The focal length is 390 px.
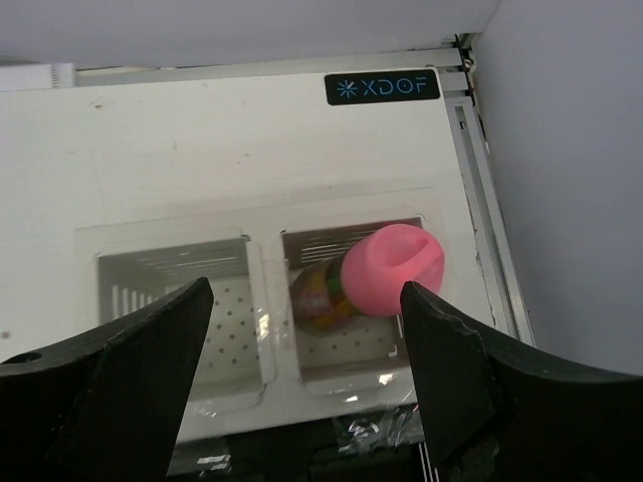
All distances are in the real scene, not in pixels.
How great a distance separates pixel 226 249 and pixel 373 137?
0.209m

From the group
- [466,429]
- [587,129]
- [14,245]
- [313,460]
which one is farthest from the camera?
[14,245]

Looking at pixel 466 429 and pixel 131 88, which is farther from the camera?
pixel 131 88

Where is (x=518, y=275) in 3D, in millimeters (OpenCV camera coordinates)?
(193, 28, 384)

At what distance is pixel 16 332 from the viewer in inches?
11.88

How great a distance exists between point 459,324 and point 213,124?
1.044 feet

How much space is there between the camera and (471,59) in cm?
42.1

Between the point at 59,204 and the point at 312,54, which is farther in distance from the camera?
the point at 312,54

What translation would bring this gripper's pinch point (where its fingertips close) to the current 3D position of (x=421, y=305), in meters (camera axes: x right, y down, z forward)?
(0.037, 0.002, -0.027)

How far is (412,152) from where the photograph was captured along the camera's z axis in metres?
0.365

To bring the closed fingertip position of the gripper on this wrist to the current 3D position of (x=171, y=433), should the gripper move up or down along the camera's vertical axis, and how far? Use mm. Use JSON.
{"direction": "down", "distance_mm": 38}

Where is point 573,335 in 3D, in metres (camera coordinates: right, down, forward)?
(0.209, 0.074, 0.323)

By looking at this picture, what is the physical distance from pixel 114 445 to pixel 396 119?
352 mm

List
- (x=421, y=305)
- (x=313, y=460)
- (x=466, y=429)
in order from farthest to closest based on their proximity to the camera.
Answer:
1. (x=313, y=460)
2. (x=421, y=305)
3. (x=466, y=429)

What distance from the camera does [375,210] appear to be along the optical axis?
0.682 ft

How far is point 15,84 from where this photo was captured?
361 millimetres

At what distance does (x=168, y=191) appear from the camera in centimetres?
33.8

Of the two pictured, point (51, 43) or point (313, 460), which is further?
point (51, 43)

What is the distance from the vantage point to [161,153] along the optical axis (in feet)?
1.137

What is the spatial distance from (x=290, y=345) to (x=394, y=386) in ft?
0.173

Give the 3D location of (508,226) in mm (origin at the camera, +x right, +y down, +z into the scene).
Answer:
(187, -20, 392)

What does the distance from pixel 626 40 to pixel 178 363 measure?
0.321 meters

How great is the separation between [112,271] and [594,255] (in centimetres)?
32.6

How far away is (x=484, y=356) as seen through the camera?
7.9 centimetres

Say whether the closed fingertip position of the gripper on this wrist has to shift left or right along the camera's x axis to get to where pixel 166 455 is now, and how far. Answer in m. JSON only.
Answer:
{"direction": "left", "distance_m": 0.037}

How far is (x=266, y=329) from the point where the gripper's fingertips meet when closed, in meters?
0.050

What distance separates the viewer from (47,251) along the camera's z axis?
31.9 centimetres
